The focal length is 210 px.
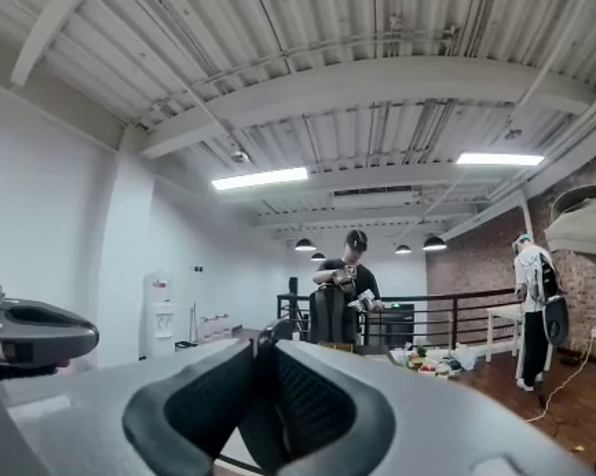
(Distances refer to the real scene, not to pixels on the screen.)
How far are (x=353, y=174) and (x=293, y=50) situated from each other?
2.067 meters

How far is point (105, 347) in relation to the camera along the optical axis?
4.388ft

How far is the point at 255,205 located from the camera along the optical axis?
457.0 cm

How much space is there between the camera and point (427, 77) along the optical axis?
1.229m

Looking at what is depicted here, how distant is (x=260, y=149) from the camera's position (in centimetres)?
257.2

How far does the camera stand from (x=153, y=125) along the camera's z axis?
6.127 ft

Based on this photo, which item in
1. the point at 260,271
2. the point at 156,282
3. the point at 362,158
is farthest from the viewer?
the point at 260,271

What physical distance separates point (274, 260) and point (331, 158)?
3.742 m

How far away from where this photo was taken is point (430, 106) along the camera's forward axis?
5.994 feet

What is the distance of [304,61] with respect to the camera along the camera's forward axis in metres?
1.418

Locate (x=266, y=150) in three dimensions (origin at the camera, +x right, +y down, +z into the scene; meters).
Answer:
(-0.398, -1.171, 2.615)

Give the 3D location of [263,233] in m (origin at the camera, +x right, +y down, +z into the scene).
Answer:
(-0.926, -0.133, 5.538)

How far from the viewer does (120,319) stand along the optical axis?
5.140 feet

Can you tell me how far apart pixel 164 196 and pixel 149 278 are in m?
1.209

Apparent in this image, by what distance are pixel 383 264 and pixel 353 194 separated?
2.803 meters

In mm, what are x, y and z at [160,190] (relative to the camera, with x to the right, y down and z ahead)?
(-1918, -688, 2472)

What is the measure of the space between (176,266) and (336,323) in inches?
100.10

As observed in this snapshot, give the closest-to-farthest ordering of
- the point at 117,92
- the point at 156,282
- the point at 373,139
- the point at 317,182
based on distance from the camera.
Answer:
the point at 117,92, the point at 156,282, the point at 373,139, the point at 317,182

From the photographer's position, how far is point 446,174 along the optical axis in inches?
109.20

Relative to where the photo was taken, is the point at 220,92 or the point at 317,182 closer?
the point at 220,92

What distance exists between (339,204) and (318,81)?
2.467m

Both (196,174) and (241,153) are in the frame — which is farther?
(196,174)

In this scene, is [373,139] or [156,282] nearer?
[156,282]
